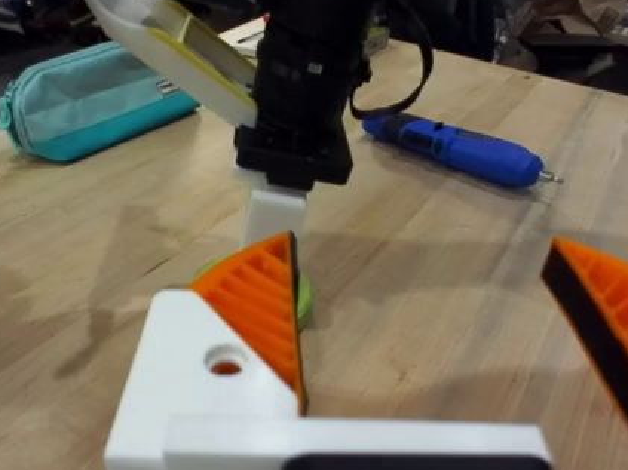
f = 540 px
pixel (x=211, y=215) camera depth:
0.499 m.
nearer the camera, pixel (x=138, y=433) or pixel (x=311, y=375):
Pixel (x=138, y=433).
range to the blue screwdriver:
0.580 m.
